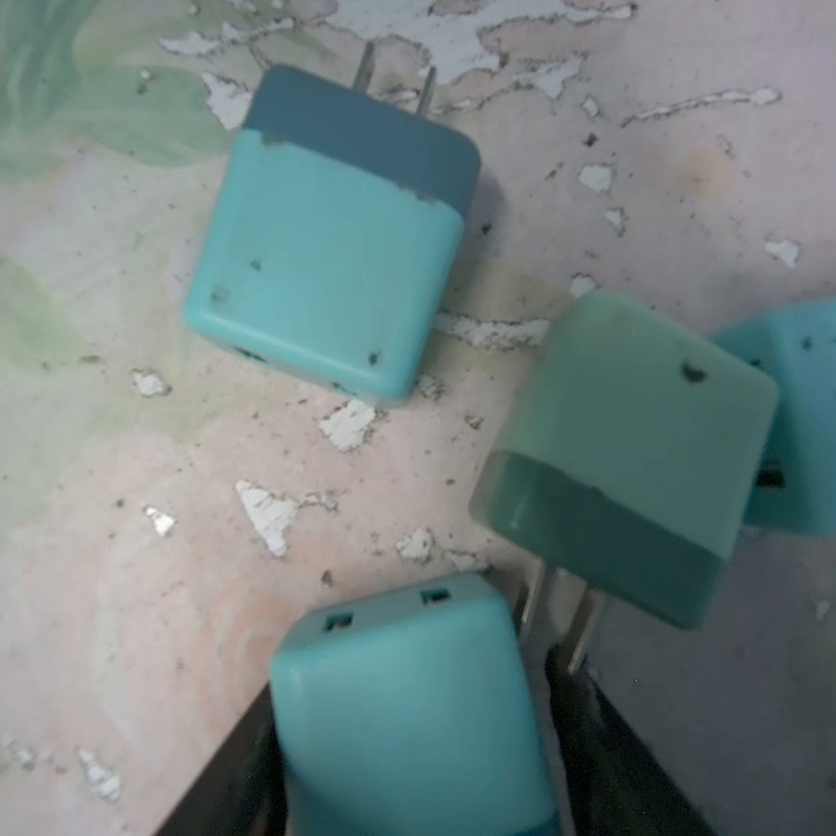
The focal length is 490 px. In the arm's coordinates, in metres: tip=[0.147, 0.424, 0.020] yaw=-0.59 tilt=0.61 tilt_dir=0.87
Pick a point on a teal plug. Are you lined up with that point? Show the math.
Teal plug: pixel (413, 741)
Going straight down, the gripper lands at: (419, 694)
Error right in the picture ≈ -0.002 m
Error up in the picture ≈ 0.000 m
Picture right, in the arm's axes = (cos(yaw), sin(yaw)) = (cos(-0.59), sin(-0.59)) = (0.831, -0.556)
Picture up, in the arm's axes = (-sin(yaw), cos(yaw)) = (0.556, 0.831)
Move = error right × picture right + error up × picture up = -0.002 × (0.831, -0.556) + 0.000 × (0.556, 0.831) = (-0.002, 0.001) m
Target = tip + move = (0.147, 0.424) + (-0.002, 0.001) = (0.145, 0.425) m
Length of the move = √((-0.002)² + 0.001²) = 0.002 m
Lined up (within 0.02 m)? 0.002 < 0.02, so yes
